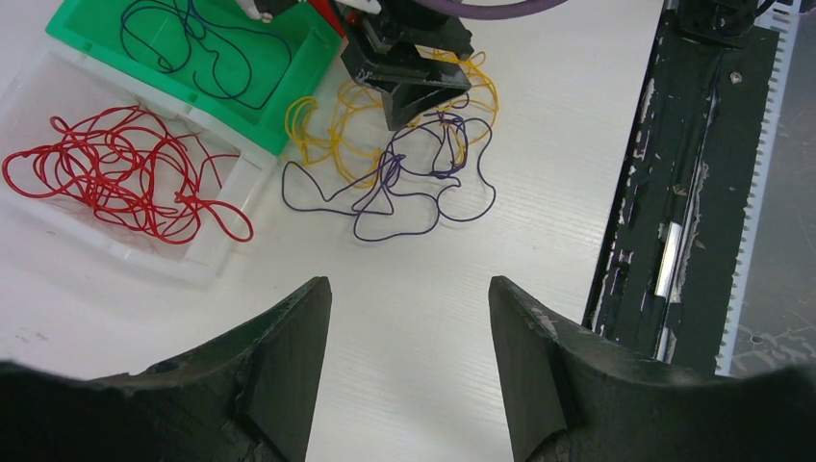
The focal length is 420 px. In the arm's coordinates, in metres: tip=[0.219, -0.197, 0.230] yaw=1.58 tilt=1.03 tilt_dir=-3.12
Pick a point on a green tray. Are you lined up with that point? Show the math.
Green tray: at (86, 21)
Spot straight below the gripper: (416, 290)
Error right in the picture ~ -0.255 m
Error up in the picture ~ 0.208 m
Picture right, in the arm's axes = (cos(yaw), sin(yaw)) = (cos(1.58), sin(1.58)) = (-0.009, 1.000)
Picture up, in the arm's axes = (-sin(yaw), cos(yaw)) = (-1.000, -0.009)
Move = error right * picture right + error up * picture up = -0.255 * (-0.009, 1.000) + 0.208 * (-1.000, -0.009) = (-0.206, -0.257) m
Target = tip + move = (0.219, -0.197) + (-0.206, -0.257) = (0.013, -0.454) m
Length of the move = sqrt((-0.206)**2 + (-0.257)**2) = 0.329 m
Lined up (within 0.02 m)? 0.329 >= 0.02, so no
